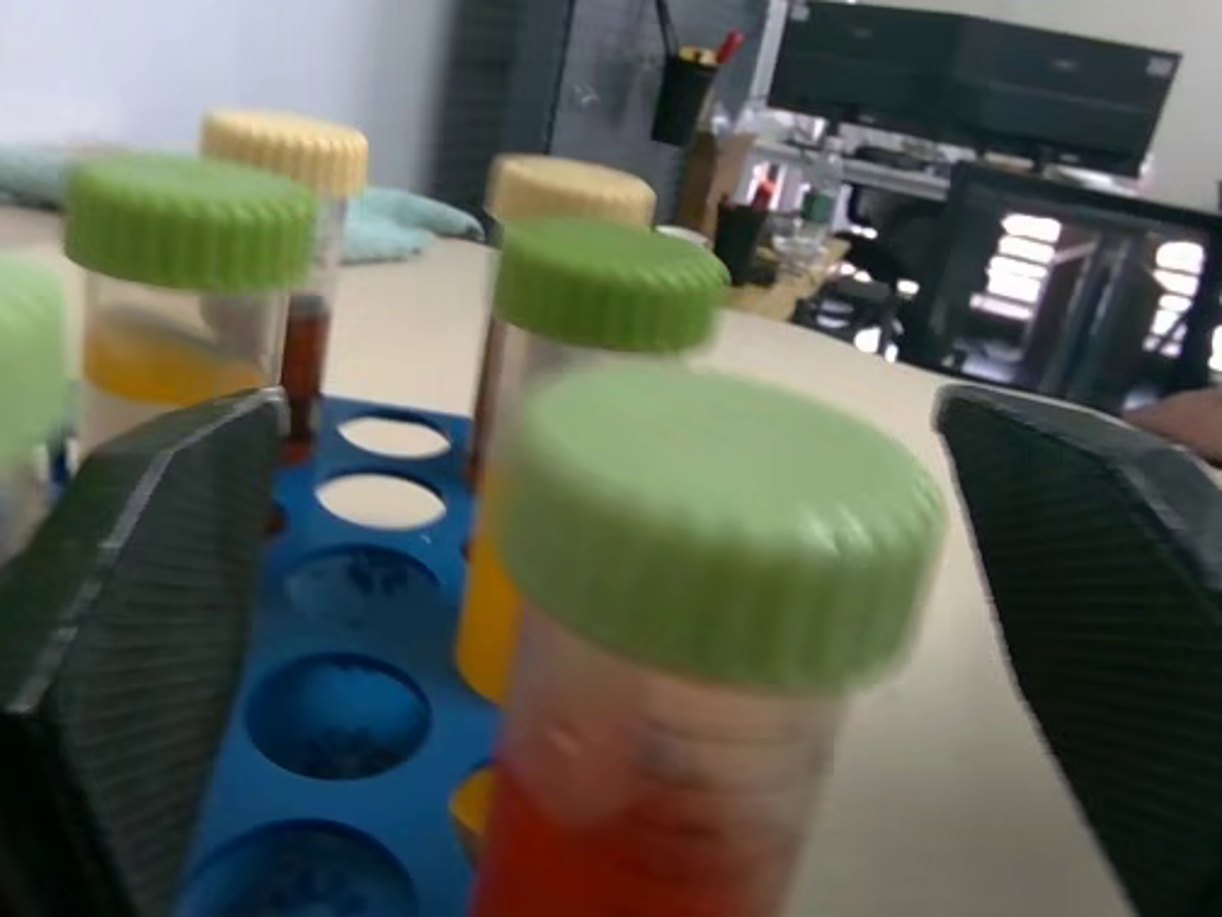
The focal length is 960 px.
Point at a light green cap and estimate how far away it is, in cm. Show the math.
Location: (187, 224)
Endpoints: (69, 211), (310, 235)
Span in the image = sqrt((310 - 69)^2 + (235 - 211)^2) = 242 px
Real span: about 3.5 cm
Depth = focal length * real span / span in the image = 960 * 3.5 / 242 = 13.9 cm
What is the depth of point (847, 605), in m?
0.073
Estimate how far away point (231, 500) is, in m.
0.086
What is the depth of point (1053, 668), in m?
0.078
